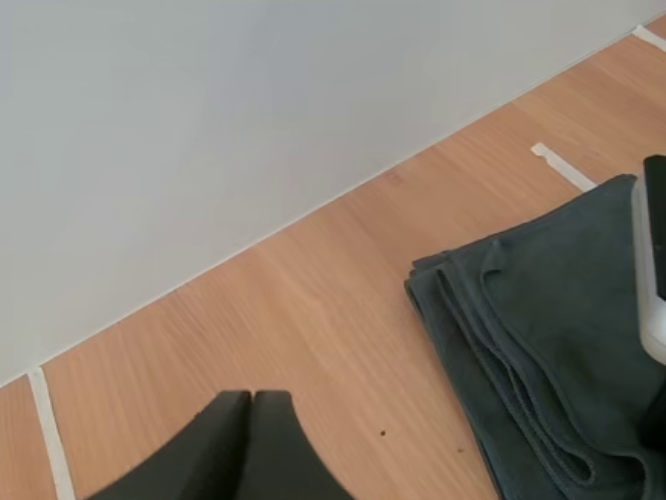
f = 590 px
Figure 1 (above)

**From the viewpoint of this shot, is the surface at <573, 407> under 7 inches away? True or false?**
false

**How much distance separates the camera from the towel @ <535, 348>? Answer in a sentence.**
The towel @ <535, 348> sits 15.0 inches from the camera.

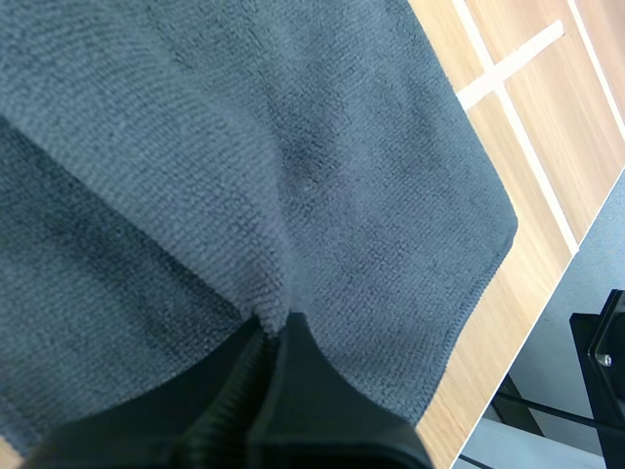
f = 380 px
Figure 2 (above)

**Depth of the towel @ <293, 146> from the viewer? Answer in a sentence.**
The camera sees the towel @ <293, 146> at a depth of 5.9 inches.

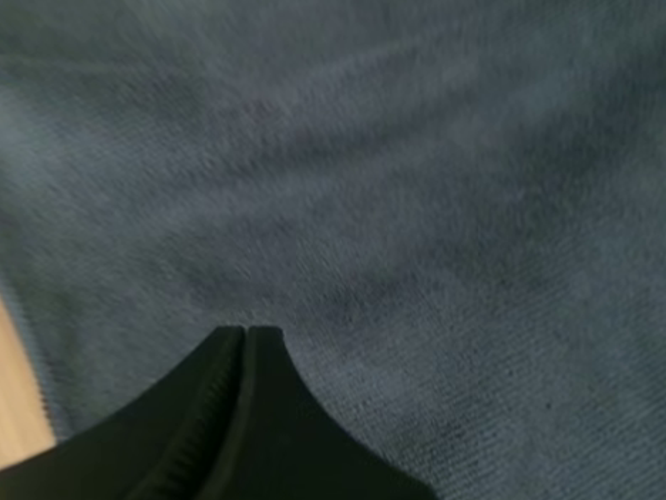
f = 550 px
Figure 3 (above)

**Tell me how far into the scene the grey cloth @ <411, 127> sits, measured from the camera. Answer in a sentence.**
The camera's distance to the grey cloth @ <411, 127> comes out to 8.0 inches.

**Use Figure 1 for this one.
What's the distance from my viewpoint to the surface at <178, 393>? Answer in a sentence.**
Relative to the camera, the surface at <178, 393> sits at a depth of 16.8 inches.

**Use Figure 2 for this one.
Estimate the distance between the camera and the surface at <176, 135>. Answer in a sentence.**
The distance from the camera to the surface at <176, 135> is 4.4 inches.

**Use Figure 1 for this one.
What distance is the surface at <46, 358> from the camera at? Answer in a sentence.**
From the lens, the surface at <46, 358> is about 18.5 inches away.

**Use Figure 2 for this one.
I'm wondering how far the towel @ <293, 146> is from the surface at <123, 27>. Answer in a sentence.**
As the crow flies, the surface at <123, 27> to the towel @ <293, 146> is 2.6 inches.

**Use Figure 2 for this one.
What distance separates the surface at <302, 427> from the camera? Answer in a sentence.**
The scene depth at the surface at <302, 427> is 2.1 inches.

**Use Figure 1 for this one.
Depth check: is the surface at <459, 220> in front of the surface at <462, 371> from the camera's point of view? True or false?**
false

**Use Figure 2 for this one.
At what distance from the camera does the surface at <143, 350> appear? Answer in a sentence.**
The surface at <143, 350> appears at a camera distance of 4.5 inches.

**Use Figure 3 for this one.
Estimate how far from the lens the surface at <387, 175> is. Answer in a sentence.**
The range from the camera to the surface at <387, 175> is 7.8 inches.

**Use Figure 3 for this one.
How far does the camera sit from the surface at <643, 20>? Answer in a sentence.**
The camera sees the surface at <643, 20> at a depth of 8.4 inches.

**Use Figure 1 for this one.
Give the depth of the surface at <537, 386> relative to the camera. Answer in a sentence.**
The surface at <537, 386> has a depth from the camera of 14.4 inches.

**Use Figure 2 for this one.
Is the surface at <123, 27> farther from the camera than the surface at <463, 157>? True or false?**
false

